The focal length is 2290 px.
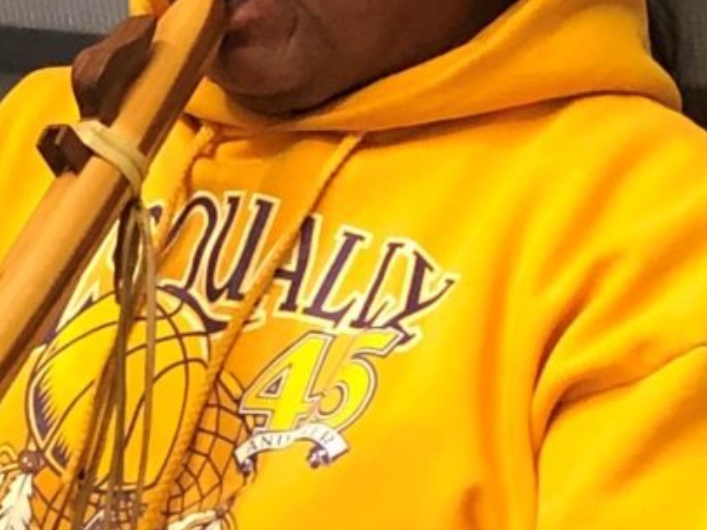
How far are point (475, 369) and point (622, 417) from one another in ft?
0.29

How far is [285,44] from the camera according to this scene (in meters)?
1.15

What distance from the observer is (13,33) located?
1.58 meters

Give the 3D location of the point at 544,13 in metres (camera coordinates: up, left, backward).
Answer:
(0.13, -0.09, -1.14)

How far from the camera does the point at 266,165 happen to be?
1213 mm

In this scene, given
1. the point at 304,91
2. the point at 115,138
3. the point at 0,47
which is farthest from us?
the point at 0,47

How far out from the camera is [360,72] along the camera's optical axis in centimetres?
118

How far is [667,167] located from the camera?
43.7 inches

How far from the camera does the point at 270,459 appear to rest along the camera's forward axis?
112cm

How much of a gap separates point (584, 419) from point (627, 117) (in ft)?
0.56

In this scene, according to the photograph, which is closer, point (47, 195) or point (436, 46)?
point (47, 195)

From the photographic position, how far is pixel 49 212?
968mm

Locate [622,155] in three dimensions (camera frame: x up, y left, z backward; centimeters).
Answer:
(5, -13, -112)

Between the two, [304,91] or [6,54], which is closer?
[304,91]

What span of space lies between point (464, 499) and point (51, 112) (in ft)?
1.26

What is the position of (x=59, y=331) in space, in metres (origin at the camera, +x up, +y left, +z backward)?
(-0.04, 0.16, -1.22)

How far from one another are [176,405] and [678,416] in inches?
10.8

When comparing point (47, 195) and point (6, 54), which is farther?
point (6, 54)

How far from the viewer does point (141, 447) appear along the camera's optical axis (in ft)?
3.65

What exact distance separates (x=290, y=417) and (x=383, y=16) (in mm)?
207

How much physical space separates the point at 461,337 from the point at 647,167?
0.40 ft

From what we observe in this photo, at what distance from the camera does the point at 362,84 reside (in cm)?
119

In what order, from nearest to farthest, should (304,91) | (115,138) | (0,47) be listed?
(115,138)
(304,91)
(0,47)
